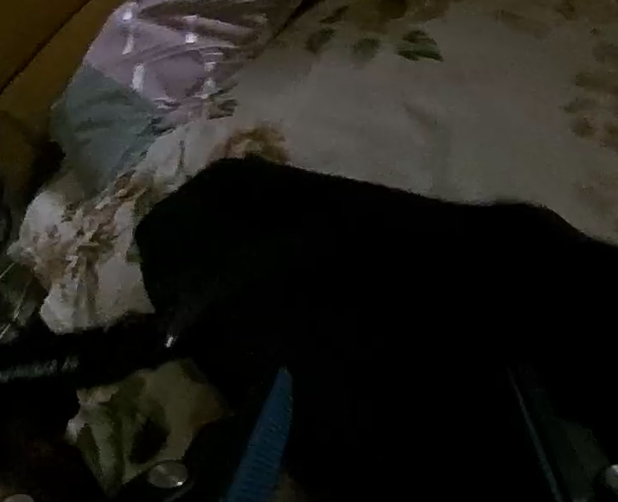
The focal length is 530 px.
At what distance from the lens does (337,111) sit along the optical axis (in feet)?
1.492

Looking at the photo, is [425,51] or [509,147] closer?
[509,147]

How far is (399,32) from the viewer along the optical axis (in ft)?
1.612

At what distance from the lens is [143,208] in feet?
1.869

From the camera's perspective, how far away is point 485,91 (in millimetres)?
351

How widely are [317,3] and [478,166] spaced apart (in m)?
0.512

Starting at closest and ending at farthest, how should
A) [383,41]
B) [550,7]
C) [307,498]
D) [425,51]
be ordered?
1. [307,498]
2. [550,7]
3. [425,51]
4. [383,41]

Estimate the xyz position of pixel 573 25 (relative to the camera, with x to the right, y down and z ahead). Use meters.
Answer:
(0.192, -0.170, 0.338)

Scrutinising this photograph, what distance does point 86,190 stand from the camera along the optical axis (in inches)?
28.21

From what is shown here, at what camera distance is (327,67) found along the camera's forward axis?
529 mm

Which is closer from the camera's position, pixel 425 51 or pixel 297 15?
pixel 425 51

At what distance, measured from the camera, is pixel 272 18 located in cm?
72.0

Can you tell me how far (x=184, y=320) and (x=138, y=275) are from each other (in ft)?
0.935

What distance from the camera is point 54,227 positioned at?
0.719 meters

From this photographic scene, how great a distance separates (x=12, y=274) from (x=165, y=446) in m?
0.823

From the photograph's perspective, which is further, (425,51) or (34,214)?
(34,214)

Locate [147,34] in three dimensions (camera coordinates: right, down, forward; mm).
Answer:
(-263, -332, 765)

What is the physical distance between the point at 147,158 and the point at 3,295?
1.672 ft

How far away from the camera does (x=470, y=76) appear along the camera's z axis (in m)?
0.372

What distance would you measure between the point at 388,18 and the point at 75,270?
444 millimetres

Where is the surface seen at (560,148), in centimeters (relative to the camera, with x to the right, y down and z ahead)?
(14.1, -5.9, 27.5)

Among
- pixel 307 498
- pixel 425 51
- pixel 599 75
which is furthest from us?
pixel 425 51

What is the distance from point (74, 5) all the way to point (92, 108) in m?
0.311
